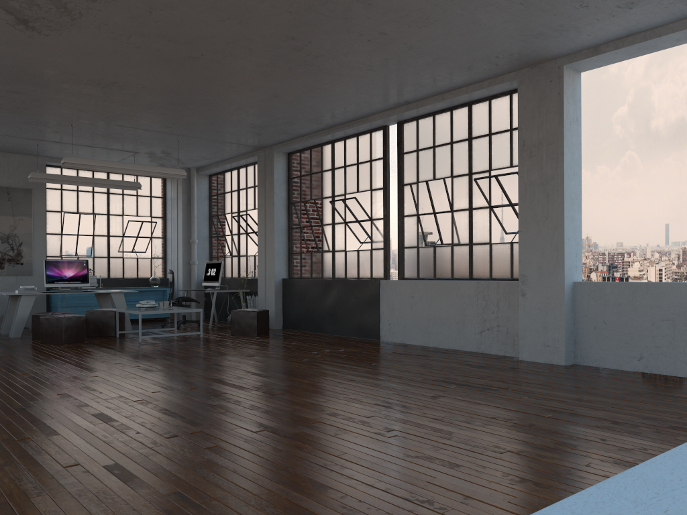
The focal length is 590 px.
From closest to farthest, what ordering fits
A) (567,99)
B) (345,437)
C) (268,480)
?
1. (268,480)
2. (345,437)
3. (567,99)

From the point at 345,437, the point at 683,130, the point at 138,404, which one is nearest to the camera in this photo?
the point at 345,437

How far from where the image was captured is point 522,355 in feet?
21.9

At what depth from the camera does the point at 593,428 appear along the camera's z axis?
3758mm

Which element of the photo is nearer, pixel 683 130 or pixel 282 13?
pixel 282 13

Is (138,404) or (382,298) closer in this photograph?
(138,404)

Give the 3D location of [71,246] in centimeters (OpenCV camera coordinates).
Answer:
(-555, -56, 1213)

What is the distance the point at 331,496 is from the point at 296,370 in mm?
3452

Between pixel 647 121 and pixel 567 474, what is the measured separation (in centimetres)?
3426

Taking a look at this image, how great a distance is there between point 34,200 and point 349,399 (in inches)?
364

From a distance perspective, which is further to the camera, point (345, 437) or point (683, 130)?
point (683, 130)

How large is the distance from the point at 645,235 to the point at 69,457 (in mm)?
34192

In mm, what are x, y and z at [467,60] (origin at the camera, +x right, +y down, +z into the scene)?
(1334, -2288, 6374)

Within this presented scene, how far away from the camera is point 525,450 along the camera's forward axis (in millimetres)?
3297

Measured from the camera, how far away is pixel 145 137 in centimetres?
984

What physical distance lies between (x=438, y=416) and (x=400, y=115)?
5216mm

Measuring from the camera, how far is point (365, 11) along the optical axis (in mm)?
5156

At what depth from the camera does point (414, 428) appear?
377 cm

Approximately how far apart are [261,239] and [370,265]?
8.65ft

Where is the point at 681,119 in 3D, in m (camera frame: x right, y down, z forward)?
(17.14, -7.85, 30.12)

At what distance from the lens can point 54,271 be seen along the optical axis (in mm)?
10064

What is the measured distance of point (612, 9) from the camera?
5.15 m

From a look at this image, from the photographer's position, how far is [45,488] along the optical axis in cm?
275
